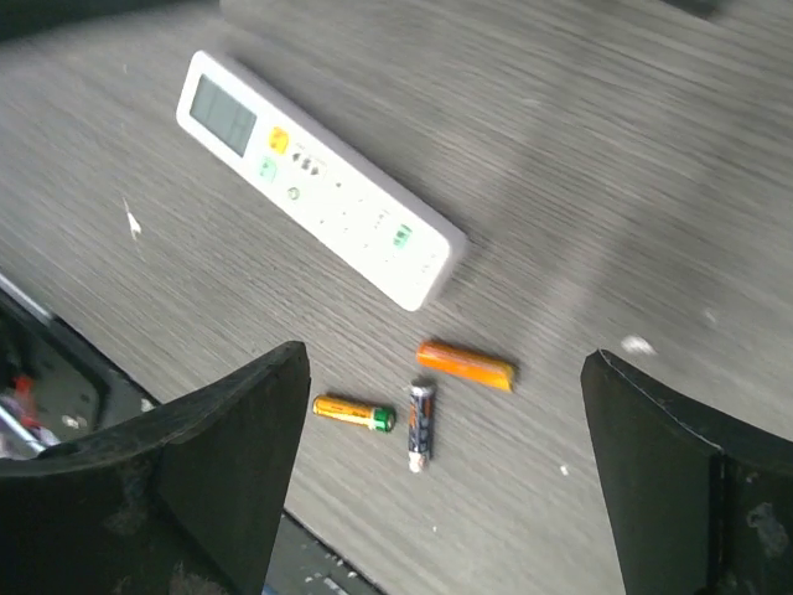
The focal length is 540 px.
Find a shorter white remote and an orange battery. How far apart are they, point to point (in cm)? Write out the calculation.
Shorter white remote: pixel (377, 226), depth ≈ 21.1 cm
Orange battery: pixel (457, 362), depth ≈ 22.3 cm
Offset across the image ≈ 6.4 cm
Depth offset = 22.3 − 21.1 = 1.2 cm
Distance = √(offset across the image² + depth offset²) = √(6.4² + 1.2²) = 6.5 cm
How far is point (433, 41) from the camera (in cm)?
20.6
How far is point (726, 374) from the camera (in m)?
0.188
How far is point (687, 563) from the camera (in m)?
0.085
